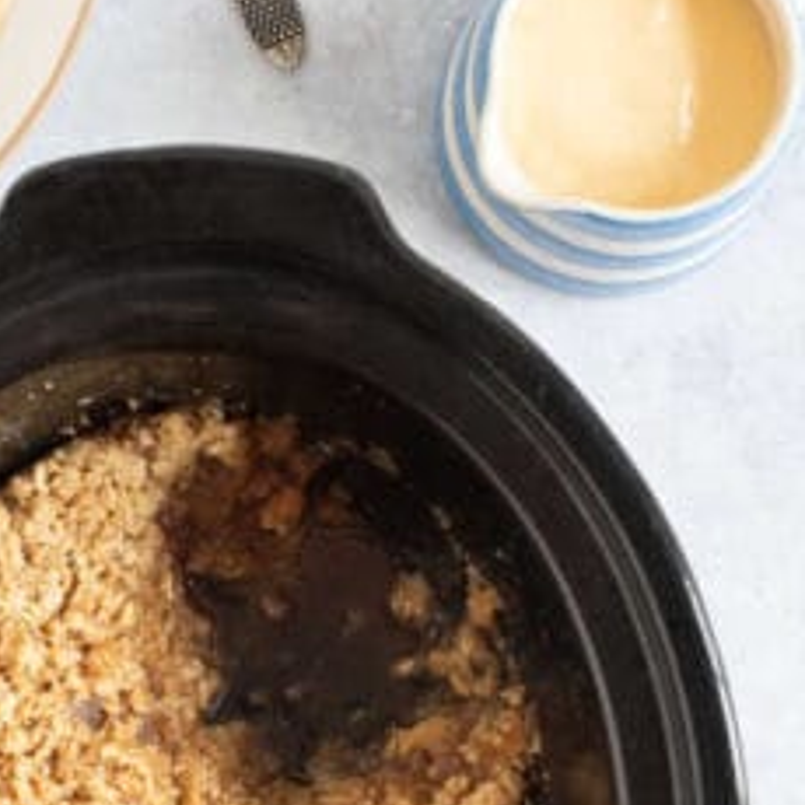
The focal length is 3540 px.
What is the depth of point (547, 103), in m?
0.906
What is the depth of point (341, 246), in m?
0.825
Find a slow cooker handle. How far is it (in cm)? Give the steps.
Position in the image: (197, 211)
Edges: (5, 208), (390, 222)
Size in the image = √((390 − 5)² + (222 − 208)²) = 385 px
Actual size ≈ 9.0 cm
Distance from the camera = focal length × actual size ÷ size in the image = 3540 × 9.0 ÷ 385 = 82.8 cm
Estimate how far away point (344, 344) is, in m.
0.841
